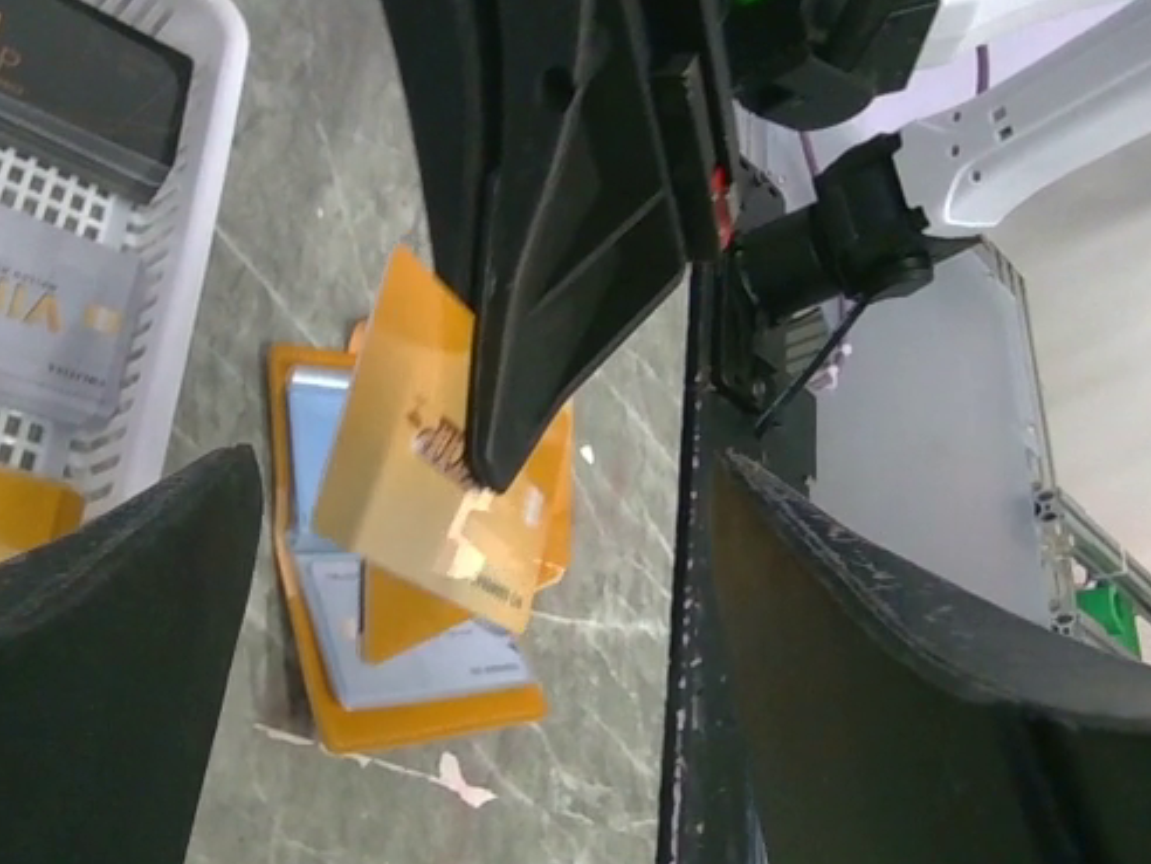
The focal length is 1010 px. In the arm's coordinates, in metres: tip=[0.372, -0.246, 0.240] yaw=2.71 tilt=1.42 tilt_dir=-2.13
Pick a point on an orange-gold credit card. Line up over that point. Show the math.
Orange-gold credit card: pixel (452, 535)
Spot straight below the gripper: (349, 525)
Gap right in the image ≈ 0.027 m
Gap up in the image ≈ 0.007 m
Image right, in the arm's axes = (cos(yaw), sin(yaw)) = (cos(2.71), sin(2.71)) = (-0.908, 0.418)
Image up, in the arm's axes = (-sin(yaw), cos(yaw)) = (-0.418, -0.908)
Move = gap right × image right + gap up × image up = 0.027 × (-0.908, 0.418) + 0.007 × (-0.418, -0.908) = (-0.027, 0.005) m
Target = tip + move = (0.372, -0.246) + (-0.027, 0.005) = (0.345, -0.241) m
Length of the move = √((-0.027)² + 0.005²) = 0.027 m
Lined up already (within 0.02 m)? 0.027 ≥ 0.02, so no
